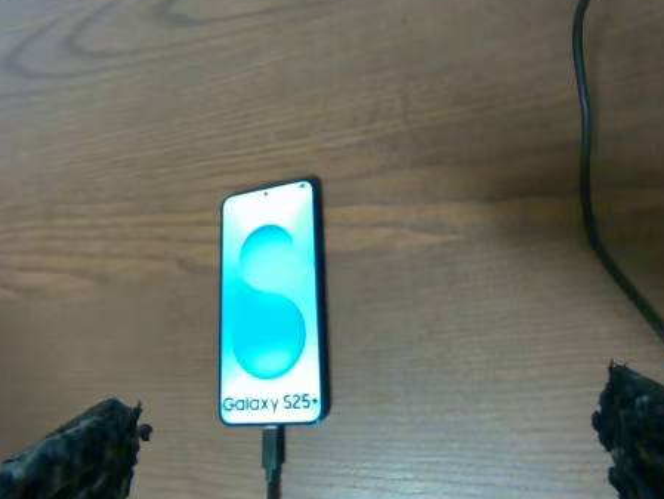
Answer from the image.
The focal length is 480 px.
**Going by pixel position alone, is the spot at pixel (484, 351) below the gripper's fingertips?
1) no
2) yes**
1) no

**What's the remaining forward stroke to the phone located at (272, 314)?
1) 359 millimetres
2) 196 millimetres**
2) 196 millimetres

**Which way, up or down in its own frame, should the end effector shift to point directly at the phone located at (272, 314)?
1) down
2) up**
1) down

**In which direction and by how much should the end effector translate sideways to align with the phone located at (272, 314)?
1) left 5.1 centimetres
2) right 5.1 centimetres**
1) left 5.1 centimetres

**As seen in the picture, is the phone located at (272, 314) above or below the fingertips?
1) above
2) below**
1) above

